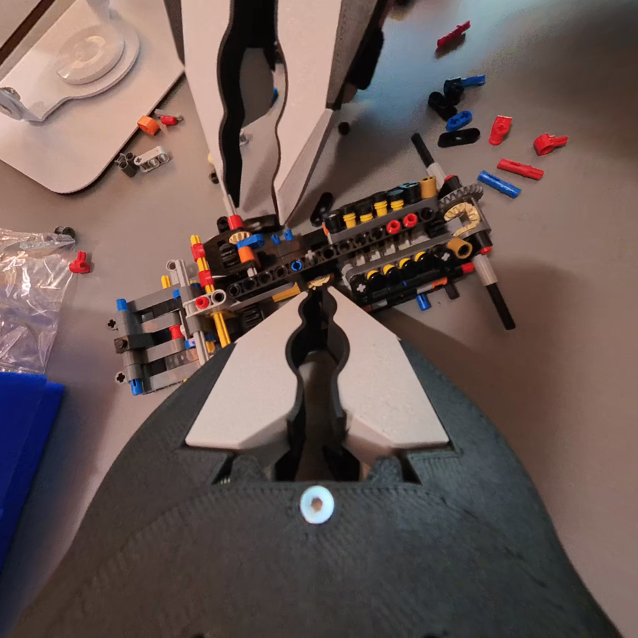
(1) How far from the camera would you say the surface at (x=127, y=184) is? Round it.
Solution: 0.20 metres
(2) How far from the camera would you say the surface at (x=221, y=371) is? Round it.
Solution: 0.08 metres
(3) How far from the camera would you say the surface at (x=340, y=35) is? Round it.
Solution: 0.10 metres
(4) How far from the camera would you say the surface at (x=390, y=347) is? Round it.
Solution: 0.09 metres
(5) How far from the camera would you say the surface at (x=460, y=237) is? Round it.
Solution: 0.13 metres
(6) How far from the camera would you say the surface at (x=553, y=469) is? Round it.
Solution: 0.12 metres
